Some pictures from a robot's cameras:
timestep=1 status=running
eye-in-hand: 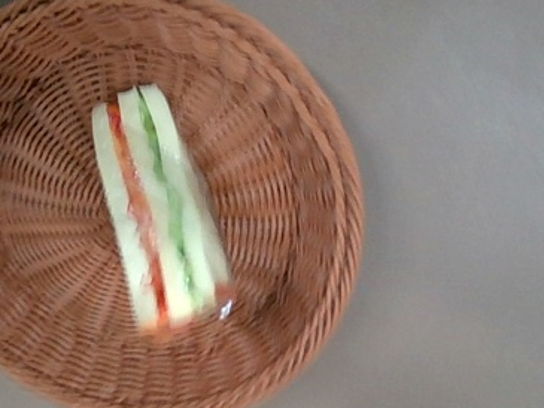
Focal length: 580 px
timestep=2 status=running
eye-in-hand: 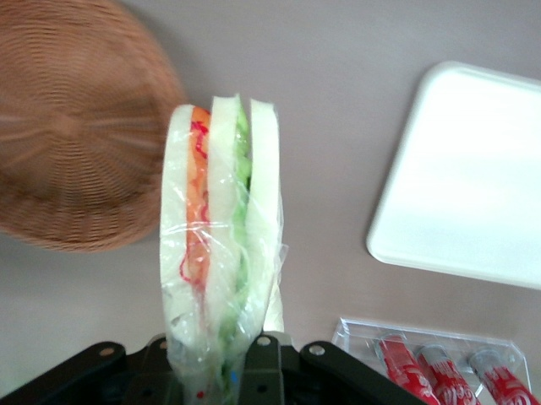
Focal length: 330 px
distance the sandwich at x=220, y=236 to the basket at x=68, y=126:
367 millimetres.
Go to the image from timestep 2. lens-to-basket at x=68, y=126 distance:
381 millimetres.
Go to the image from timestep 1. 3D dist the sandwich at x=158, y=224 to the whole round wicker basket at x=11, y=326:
178 millimetres.
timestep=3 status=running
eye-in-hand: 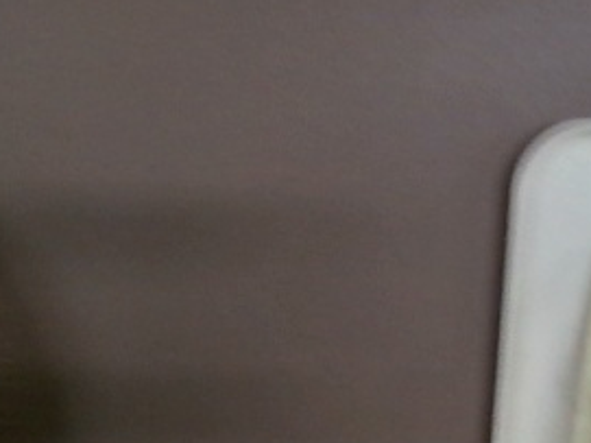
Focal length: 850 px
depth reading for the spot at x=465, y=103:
398 millimetres.
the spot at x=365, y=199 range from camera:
406 millimetres.
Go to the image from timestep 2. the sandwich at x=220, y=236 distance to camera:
107 millimetres.
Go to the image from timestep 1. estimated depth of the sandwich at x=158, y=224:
290 millimetres.
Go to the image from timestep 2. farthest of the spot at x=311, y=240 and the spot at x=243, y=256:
The spot at x=311, y=240.
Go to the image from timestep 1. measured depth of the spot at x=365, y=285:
417 millimetres.
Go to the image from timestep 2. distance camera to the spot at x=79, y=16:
321 millimetres.
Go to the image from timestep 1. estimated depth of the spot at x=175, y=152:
307 millimetres.
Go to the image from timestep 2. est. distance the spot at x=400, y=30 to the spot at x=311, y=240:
280 millimetres.
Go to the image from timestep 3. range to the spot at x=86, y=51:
409 millimetres.
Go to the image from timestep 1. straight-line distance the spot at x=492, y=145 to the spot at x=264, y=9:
168 millimetres.
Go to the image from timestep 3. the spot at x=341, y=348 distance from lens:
415 millimetres.
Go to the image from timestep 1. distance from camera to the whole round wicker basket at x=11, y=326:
387 millimetres.
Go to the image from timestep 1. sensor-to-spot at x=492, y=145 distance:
391 millimetres.
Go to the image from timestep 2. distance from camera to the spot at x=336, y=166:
424 millimetres.
